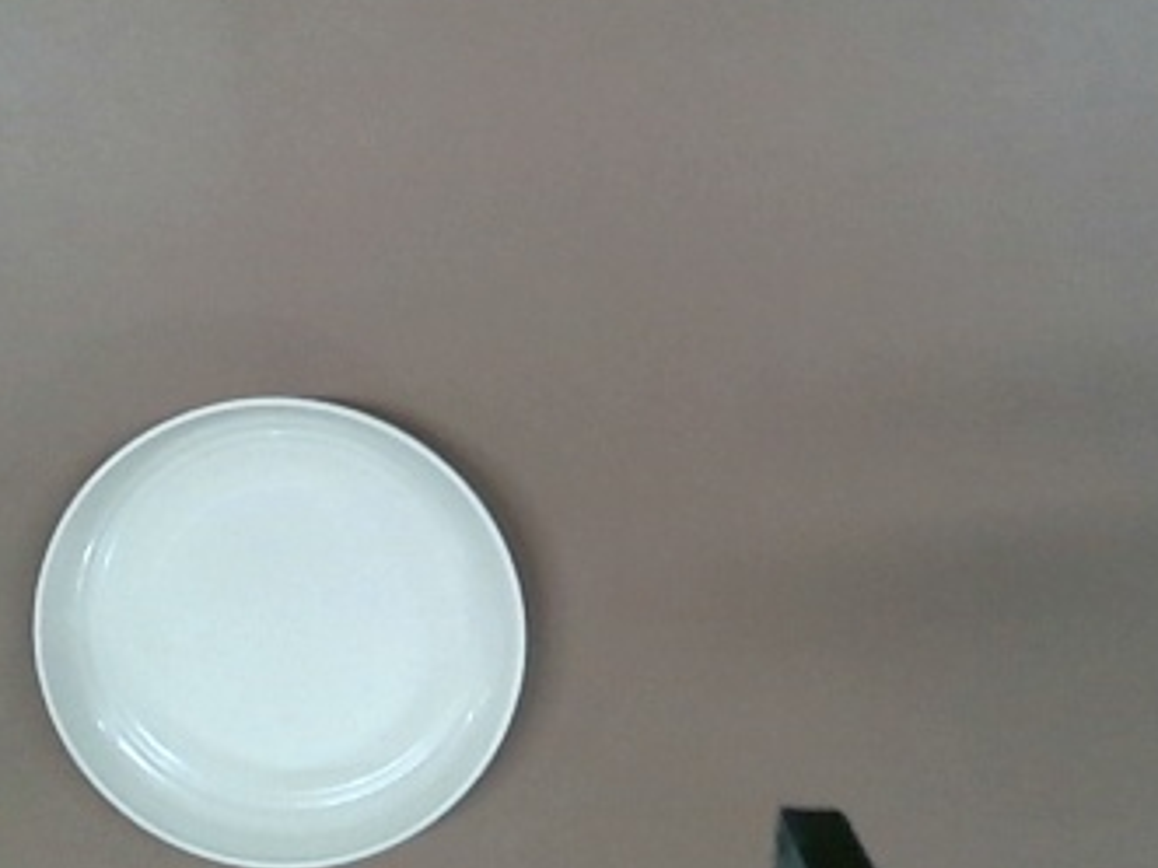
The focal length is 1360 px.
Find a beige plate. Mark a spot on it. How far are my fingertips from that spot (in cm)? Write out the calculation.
Where the fingertips would meet: at (388, 838), depth: about 16.4 cm
Beige plate: at (278, 631), depth: about 56.2 cm
Forward = object depth - fingertip depth = 56.2 - 16.4 = 39.8 cm
Right of the fingertips: about -7.2 cm
Down from the fingertips: about 5.9 cm
Total distance = sqrt(forward^2 + right^2 + down^2) = sqrt(39.8^2 + (-7.2)^2 + 5.9^2) = 40.9 cm
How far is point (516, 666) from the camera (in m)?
0.544
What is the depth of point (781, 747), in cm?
56.9
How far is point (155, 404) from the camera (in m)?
0.555
